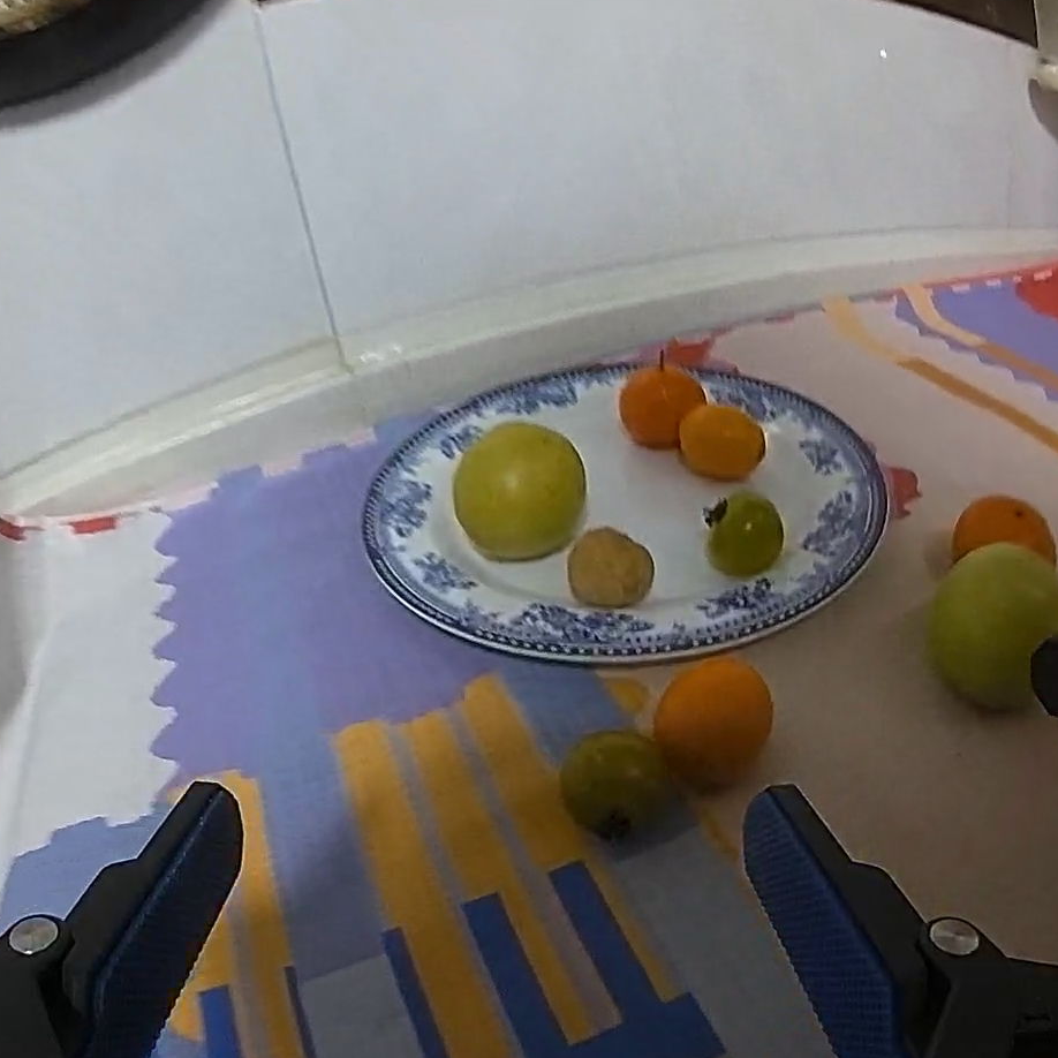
Given the small green fruit near 611,783 and the big yellow-green fruit near 518,489, the object that is smaller in reality is the small green fruit.
Distance to the camera of the big yellow-green fruit near 518,489, compared with the small green fruit near 611,783: farther.
If the robot picked up the small green fruit near 611,783, it would carry it to the blue-and-white plate near 851,554 by moving it to the right in the frame.
With the large green fruit near 995,624 as the reference, the big yellow-green fruit near 518,489 lies to the left in the picture.
Toward the blue-and-white plate near 851,554, the small green fruit near 611,783 must move in the image in this vertical direction: up.
